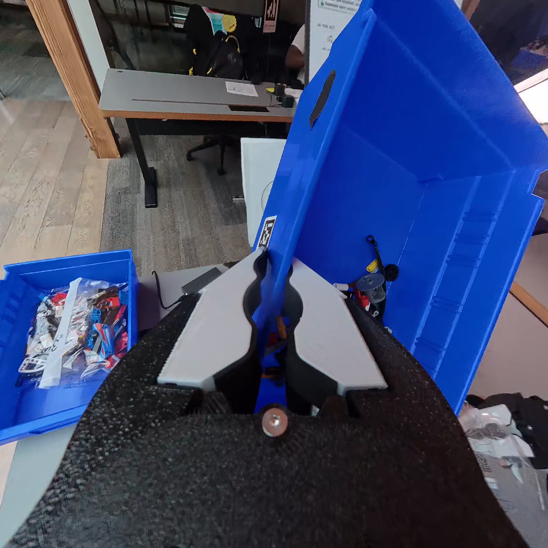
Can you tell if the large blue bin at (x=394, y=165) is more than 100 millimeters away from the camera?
yes

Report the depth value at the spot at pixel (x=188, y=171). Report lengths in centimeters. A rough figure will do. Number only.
214

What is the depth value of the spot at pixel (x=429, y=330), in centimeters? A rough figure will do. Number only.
23

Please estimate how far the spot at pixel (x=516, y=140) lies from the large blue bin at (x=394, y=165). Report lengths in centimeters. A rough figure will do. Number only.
9

